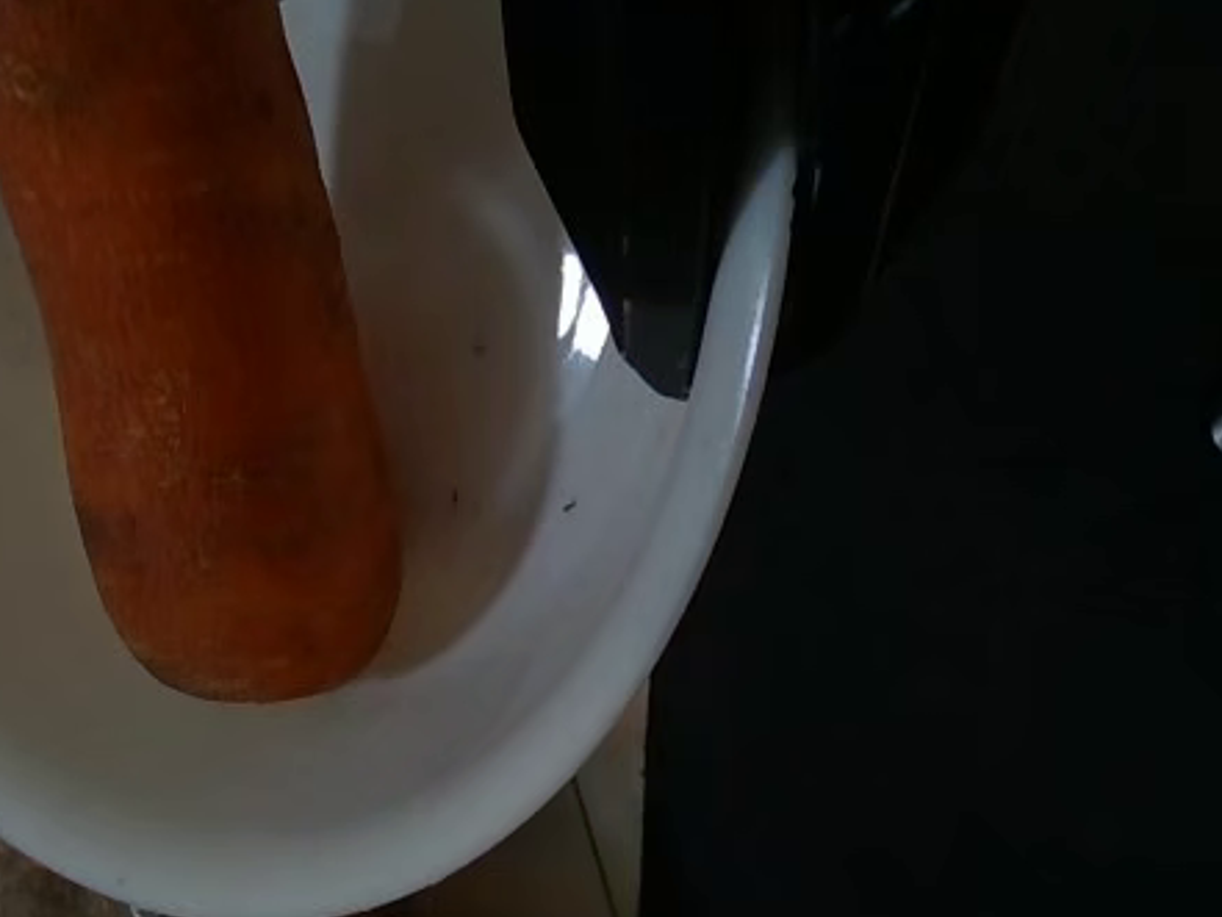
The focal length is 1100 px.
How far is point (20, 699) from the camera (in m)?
0.122
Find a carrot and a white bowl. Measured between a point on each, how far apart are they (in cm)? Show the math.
Carrot: at (184, 311), depth ~ 10.1 cm
White bowl: at (289, 810), depth ~ 11.0 cm
Gap across the image ~ 4.9 cm
Depth gap = 11.0 - 10.1 = 0.9 cm
Straight-line distance = sqrt(gap across the image**2 + depth gap**2) = sqrt(4.9**2 + 0.9**2) = 5.0 cm
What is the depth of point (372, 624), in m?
0.117
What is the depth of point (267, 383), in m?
0.105
